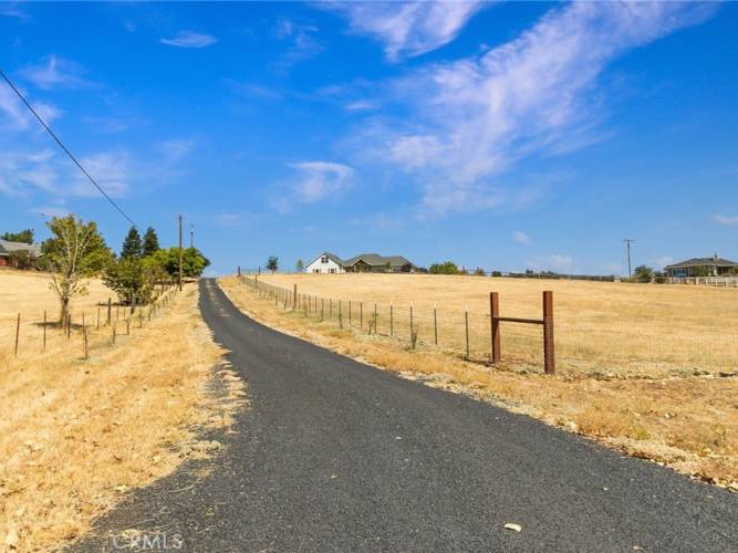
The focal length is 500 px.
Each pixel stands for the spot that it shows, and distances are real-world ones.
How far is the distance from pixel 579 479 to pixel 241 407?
6.88 meters

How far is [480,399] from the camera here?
38.1ft

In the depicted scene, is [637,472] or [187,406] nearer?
[637,472]

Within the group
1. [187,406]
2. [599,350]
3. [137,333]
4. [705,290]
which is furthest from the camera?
[705,290]

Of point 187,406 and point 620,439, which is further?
point 187,406

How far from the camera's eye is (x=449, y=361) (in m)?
17.8

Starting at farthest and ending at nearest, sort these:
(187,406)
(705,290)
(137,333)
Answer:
1. (705,290)
2. (137,333)
3. (187,406)

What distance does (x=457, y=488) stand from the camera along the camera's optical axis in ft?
21.1

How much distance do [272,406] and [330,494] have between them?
495 centimetres

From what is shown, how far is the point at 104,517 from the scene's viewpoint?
18.4 ft

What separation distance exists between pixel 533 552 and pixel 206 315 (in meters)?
38.8

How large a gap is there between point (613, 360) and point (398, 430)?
40.3 ft

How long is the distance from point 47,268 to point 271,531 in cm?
3635

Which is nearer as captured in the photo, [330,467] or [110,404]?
[330,467]

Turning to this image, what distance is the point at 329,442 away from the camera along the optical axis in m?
8.30

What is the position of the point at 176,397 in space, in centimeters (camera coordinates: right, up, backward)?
(-465, -293, -1183)

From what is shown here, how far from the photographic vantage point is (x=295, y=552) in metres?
4.82

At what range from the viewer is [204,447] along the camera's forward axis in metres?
8.09

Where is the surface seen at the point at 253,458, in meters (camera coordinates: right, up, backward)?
(-1.76, -2.78, -7.53)

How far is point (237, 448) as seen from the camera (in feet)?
26.3

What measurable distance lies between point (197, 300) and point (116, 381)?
46.3 meters

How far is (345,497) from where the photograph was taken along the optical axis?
6124 millimetres

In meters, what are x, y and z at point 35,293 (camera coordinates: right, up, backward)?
(-41.97, -2.19, -61.00)
